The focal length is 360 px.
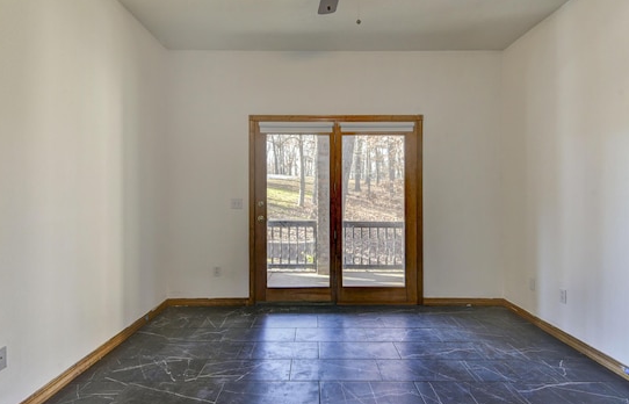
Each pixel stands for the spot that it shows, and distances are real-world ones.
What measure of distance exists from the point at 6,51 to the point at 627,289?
3976 mm

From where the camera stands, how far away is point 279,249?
4001 millimetres

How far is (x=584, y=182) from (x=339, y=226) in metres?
2.23

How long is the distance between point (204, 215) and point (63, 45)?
6.73 feet

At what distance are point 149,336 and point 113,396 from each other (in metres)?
0.95

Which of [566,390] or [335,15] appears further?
[335,15]

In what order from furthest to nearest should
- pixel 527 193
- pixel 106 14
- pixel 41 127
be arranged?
1. pixel 527 193
2. pixel 106 14
3. pixel 41 127

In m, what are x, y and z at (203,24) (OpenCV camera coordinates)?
(-1.02, -1.63, 3.28)

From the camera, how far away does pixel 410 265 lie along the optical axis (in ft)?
13.1

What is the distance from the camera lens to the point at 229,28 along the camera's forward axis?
3344mm

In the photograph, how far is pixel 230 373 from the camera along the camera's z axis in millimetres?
2463

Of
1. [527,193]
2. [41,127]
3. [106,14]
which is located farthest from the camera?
[527,193]

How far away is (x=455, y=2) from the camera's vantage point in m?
2.88

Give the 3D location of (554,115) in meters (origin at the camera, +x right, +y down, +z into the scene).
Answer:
(2.09, -0.76, 3.09)

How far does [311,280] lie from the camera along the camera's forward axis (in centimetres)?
402

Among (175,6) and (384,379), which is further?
(175,6)

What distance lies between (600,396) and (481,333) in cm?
102

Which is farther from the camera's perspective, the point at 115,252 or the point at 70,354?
the point at 115,252

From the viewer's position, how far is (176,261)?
3948 mm

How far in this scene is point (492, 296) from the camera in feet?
13.0

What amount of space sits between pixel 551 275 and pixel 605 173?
3.40 ft

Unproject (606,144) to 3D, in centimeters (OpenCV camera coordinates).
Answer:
(210, -41, 255)

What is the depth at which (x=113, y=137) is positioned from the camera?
291cm
